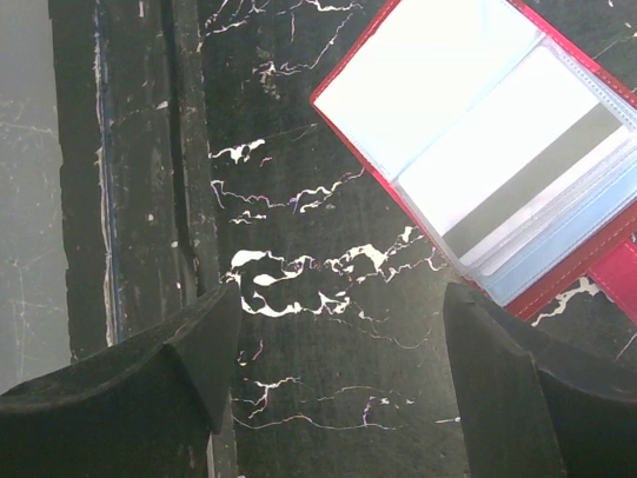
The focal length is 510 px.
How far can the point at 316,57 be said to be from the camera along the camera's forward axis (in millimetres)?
283

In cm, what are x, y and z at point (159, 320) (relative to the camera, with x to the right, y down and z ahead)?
(-10.6, 5.5, 35.2)

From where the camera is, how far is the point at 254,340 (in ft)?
0.996

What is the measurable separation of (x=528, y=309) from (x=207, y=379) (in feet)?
0.505

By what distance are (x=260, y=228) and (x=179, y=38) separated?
0.485ft

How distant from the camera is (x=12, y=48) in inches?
17.91

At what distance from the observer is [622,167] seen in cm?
19.3

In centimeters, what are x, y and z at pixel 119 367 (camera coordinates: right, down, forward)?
(-3.3, 2.1, 8.6)

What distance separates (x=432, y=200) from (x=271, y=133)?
0.113 meters

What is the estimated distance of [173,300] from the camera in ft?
1.134

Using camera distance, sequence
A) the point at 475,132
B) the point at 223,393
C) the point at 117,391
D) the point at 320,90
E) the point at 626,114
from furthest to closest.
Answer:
1. the point at 320,90
2. the point at 475,132
3. the point at 626,114
4. the point at 223,393
5. the point at 117,391

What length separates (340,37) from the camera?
0.275 meters

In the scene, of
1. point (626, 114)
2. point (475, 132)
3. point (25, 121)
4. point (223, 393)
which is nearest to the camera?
point (223, 393)

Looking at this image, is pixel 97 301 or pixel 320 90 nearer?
pixel 320 90

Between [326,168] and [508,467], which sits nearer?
[508,467]

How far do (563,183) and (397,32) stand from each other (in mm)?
107

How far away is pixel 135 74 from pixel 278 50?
129mm

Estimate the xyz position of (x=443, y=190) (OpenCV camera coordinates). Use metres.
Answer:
(0.057, -0.022, 0.230)

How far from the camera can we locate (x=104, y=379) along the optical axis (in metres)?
0.081

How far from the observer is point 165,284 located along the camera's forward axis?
1.148 ft

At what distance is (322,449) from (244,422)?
0.055m

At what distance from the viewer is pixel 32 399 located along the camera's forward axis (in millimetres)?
68

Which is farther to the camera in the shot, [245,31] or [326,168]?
[245,31]
